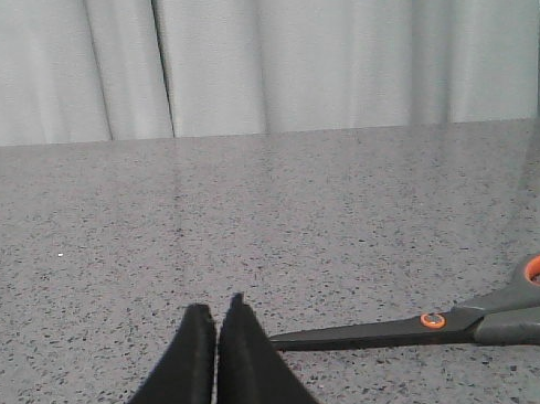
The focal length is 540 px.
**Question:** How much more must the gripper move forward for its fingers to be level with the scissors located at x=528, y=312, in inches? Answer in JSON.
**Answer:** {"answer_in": 4.8}

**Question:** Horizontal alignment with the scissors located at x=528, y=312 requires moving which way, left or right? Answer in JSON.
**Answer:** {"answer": "right"}

